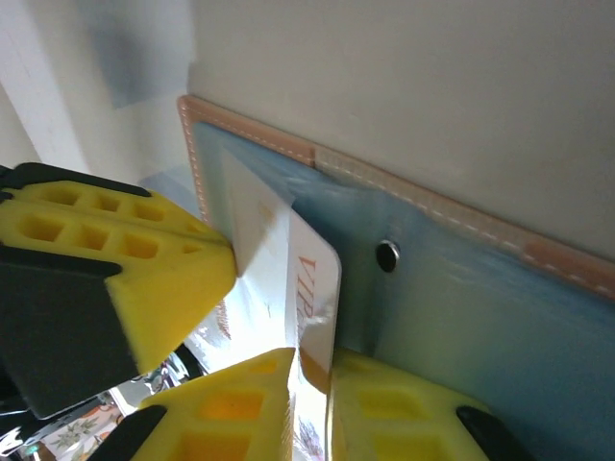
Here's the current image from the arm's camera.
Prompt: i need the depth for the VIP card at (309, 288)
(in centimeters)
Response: 8.5

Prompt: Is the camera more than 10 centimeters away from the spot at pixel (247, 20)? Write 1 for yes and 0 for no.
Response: 0

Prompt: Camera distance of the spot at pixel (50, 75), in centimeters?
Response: 24.0

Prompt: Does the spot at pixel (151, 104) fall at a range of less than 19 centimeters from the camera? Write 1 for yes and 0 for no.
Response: 1

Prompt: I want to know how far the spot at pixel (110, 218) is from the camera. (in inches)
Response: 4.4

